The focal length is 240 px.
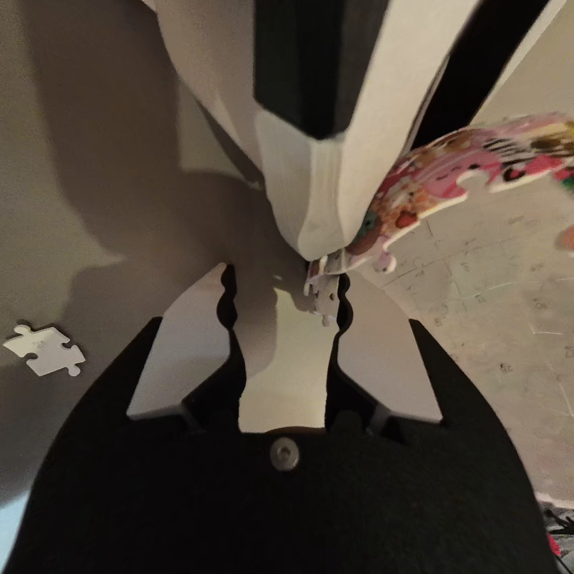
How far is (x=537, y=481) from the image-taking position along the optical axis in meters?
0.073

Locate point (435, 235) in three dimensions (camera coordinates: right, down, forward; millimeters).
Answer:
(75, -26, 122)

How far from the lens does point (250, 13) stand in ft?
0.120

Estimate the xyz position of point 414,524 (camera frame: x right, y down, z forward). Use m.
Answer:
(0.021, 0.040, 0.041)

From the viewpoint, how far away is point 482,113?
0.442 ft

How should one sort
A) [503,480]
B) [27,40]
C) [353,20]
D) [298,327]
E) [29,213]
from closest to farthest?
[353,20] → [503,480] → [27,40] → [29,213] → [298,327]

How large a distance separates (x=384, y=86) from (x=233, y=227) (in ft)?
0.370

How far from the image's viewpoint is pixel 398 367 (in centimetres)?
7.2

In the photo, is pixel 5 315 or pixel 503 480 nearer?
pixel 503 480

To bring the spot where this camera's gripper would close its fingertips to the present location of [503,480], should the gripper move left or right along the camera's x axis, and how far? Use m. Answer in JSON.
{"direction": "right", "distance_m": 0.045}

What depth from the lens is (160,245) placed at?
0.130 metres

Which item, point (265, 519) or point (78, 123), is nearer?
point (265, 519)

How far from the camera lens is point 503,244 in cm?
11.0

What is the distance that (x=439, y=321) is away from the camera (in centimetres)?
14.7

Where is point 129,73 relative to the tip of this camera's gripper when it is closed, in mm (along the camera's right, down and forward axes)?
(-64, -77, -44)

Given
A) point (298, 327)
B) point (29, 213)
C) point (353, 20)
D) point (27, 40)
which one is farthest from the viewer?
point (298, 327)

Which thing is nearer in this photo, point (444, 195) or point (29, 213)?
point (444, 195)

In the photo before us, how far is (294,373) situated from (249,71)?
18.3 cm

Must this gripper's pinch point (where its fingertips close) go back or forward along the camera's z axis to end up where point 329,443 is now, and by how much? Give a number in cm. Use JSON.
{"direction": "back", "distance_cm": 9.2}

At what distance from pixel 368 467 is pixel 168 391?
51mm

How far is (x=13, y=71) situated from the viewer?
92 millimetres

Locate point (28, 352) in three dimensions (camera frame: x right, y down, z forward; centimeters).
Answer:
(-14.6, 3.7, 13.6)

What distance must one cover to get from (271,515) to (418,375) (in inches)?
2.03

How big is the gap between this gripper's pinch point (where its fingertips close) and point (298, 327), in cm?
5.0

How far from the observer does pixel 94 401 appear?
6.1cm

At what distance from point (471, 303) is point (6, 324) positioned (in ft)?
0.828

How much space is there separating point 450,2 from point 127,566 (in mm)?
86
